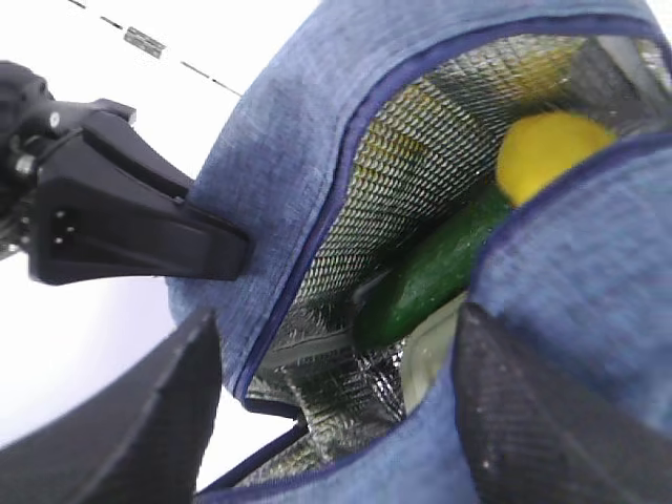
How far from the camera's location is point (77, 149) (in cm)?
18.1

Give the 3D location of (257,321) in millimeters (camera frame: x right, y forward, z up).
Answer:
(-31, 195, -34)

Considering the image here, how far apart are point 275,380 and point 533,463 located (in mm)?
191

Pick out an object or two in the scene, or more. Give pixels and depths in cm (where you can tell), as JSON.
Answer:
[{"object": "lunch box", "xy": [278, 210], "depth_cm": 17.8}, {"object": "cucumber", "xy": [436, 275], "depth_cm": 26.3}, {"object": "lemon", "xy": [546, 152]}]

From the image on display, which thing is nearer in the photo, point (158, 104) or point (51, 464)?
point (51, 464)

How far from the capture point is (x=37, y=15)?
56.2 cm

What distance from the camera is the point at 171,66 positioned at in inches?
25.18

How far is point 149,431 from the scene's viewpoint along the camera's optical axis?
0.08 m

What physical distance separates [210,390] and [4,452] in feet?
0.15

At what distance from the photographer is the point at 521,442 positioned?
8.0 centimetres

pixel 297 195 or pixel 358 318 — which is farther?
pixel 358 318

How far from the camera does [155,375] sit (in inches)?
3.40

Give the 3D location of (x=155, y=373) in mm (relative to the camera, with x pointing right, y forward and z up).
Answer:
(-31, 87, -24)

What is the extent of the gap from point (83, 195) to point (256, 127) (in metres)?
0.06

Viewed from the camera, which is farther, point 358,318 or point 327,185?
point 358,318

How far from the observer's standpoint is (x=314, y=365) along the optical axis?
28.2cm

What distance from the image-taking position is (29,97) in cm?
18.3
